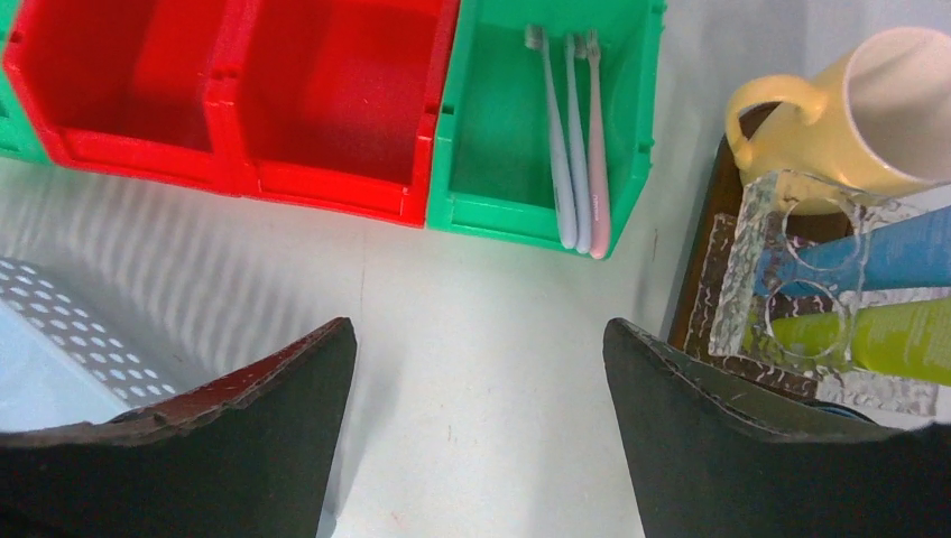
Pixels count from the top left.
you're the gripper. is the cream mug less than 100 millimeters from your fingertips? Return a boolean.
Answer: False
